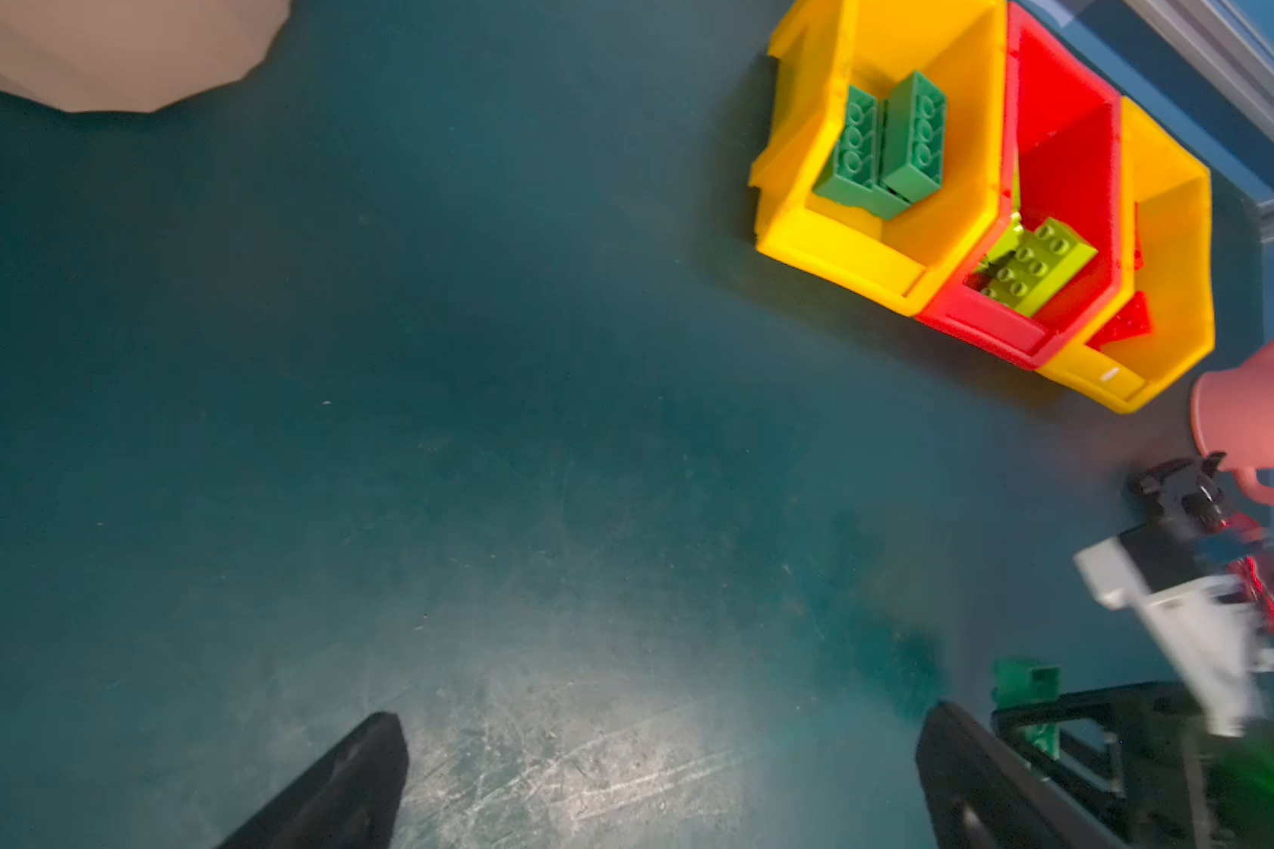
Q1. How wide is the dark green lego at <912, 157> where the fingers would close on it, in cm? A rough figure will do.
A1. 4 centimetres.

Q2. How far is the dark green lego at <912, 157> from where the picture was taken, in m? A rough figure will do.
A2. 0.31 metres.

